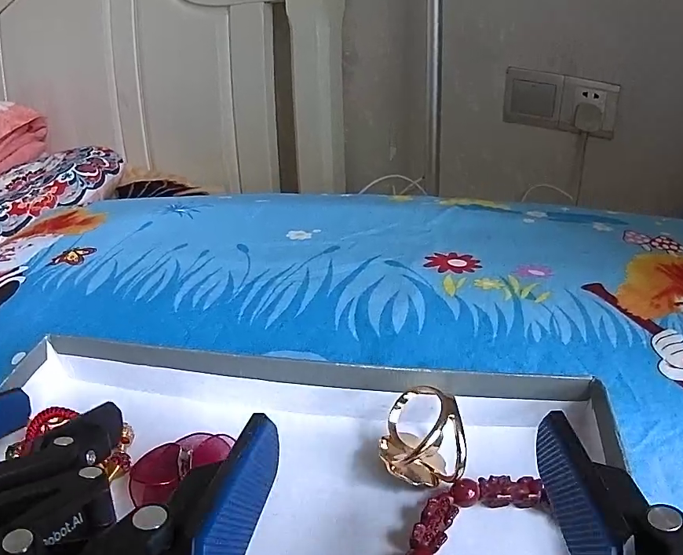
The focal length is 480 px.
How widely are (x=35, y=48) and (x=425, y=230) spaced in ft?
3.839

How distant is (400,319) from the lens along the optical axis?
28.6 centimetres

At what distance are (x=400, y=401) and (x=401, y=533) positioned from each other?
0.188 ft

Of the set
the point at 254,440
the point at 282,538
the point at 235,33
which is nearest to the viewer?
the point at 254,440

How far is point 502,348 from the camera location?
0.838 ft

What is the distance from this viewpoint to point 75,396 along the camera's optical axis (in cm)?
22.9

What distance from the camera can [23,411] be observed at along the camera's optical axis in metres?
0.185

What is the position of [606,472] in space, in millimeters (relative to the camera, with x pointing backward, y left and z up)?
(-78, -50, -38)

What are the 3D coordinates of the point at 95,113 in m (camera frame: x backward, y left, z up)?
(-0.961, 0.570, 0.373)

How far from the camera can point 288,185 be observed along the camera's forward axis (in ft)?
2.817

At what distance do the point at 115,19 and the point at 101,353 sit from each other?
2.946 feet

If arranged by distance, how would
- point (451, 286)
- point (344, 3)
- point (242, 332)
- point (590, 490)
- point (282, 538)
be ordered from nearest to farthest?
point (590, 490) < point (282, 538) < point (242, 332) < point (451, 286) < point (344, 3)

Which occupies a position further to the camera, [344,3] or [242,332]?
[344,3]

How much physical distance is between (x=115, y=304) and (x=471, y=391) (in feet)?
0.838

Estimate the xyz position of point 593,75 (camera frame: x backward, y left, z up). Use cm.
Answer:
(-60.0, -35.9, 30.5)

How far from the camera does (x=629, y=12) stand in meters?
0.530

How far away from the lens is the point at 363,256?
35.7cm

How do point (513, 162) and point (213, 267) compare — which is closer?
point (213, 267)

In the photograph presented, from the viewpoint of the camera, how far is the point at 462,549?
15.3 centimetres

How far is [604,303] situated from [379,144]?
0.570 meters

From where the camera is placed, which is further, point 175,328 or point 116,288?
point 116,288

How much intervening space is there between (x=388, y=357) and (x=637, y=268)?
8.58 inches

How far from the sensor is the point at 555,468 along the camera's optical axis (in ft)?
0.303
